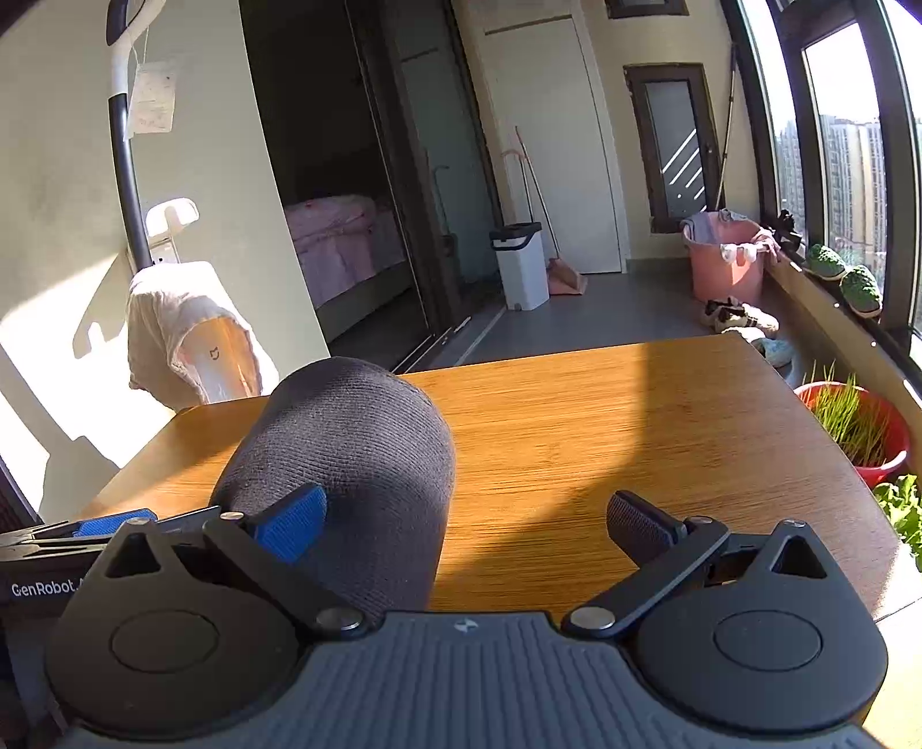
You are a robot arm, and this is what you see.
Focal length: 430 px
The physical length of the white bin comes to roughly 1.4 feet.
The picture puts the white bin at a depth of 6.1 feet.
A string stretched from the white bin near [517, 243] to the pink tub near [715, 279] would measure 2.9 feet.
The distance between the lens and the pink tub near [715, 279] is 5.0 feet.
